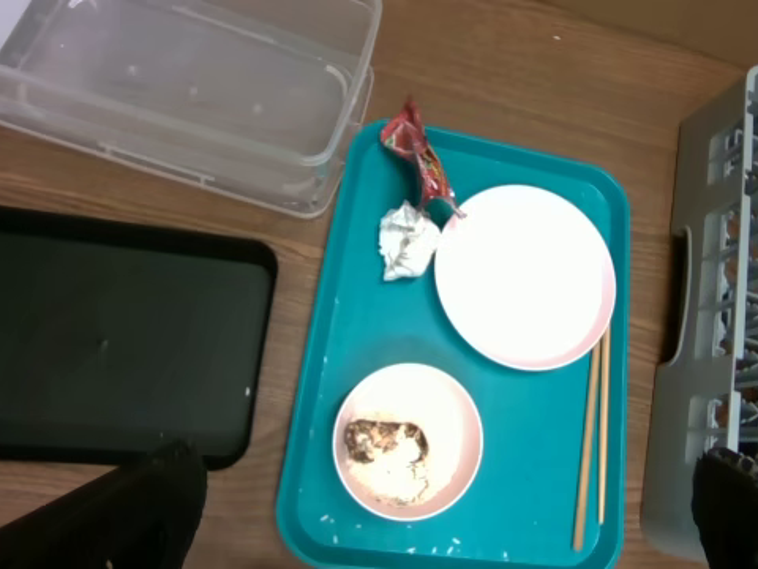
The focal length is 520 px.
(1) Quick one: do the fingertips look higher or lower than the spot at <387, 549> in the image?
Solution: higher
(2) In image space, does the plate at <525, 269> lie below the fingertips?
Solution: no
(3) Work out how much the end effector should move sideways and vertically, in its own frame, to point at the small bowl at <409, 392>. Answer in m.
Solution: 0.037 m left, 0.209 m down
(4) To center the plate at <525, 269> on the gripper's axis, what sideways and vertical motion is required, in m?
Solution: 0.074 m right, 0.141 m down
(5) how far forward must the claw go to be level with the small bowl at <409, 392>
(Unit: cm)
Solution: 29.1 cm
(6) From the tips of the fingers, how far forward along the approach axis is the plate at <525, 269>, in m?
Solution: 0.403 m
